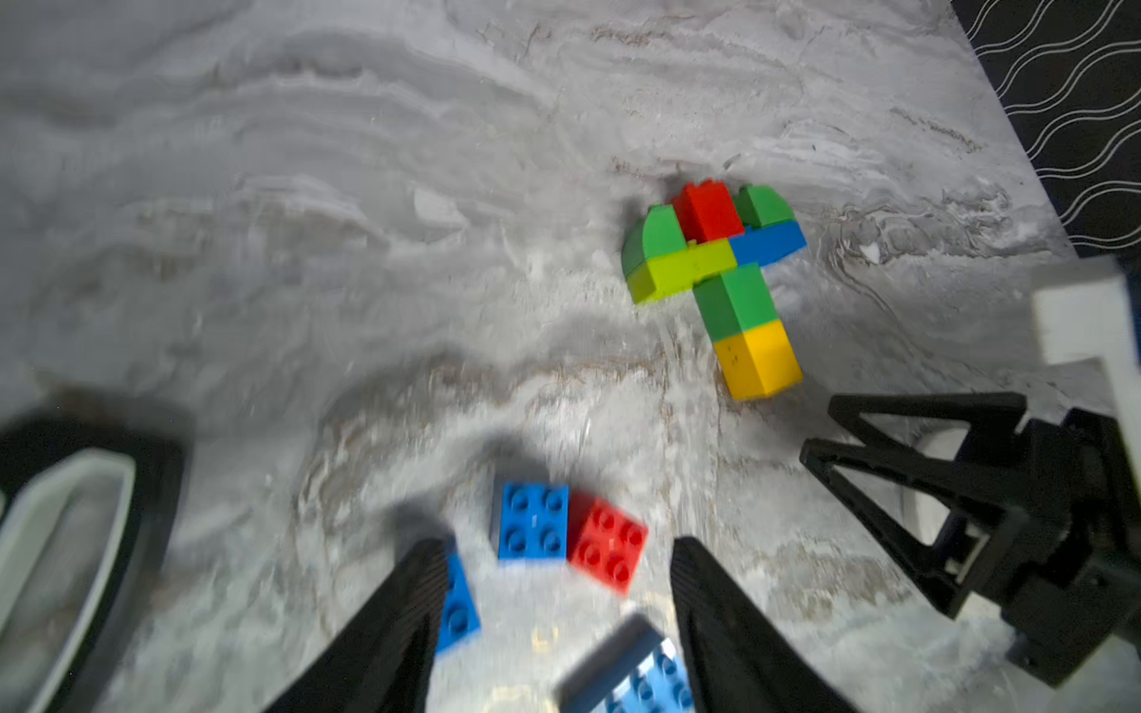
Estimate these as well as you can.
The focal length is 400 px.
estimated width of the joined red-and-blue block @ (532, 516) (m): 0.03
